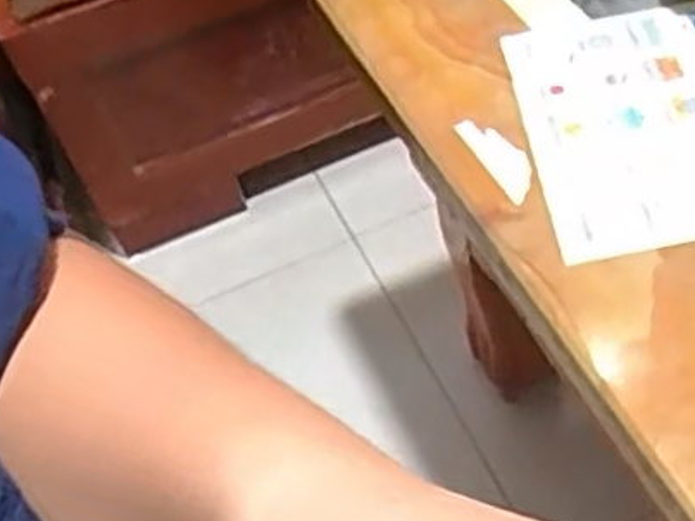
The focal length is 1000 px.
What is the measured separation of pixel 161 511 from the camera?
21.2 centimetres

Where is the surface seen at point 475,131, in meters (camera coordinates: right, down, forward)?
(0.078, -0.078, 0.604)

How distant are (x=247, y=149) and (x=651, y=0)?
739 mm

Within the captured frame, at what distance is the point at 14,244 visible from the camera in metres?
0.289

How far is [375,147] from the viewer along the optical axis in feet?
4.190

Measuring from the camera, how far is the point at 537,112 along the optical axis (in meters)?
0.600

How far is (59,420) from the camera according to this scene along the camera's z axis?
24.8cm

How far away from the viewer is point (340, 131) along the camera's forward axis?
4.178 ft

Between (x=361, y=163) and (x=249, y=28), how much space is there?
214 mm

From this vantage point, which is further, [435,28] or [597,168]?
[435,28]

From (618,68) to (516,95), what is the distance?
0.067 meters

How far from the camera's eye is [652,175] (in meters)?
0.541

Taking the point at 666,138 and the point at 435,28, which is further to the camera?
the point at 435,28

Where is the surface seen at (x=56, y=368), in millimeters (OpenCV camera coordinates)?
(-69, 26, 260)

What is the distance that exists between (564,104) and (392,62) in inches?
4.79

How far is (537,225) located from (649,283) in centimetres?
7.5

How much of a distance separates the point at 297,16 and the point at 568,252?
72.7 centimetres

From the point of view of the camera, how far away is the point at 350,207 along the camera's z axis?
133.9 centimetres

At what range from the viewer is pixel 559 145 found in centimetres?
58.0

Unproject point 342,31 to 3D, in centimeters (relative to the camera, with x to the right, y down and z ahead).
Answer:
(-0.1, -15.4, 69.4)
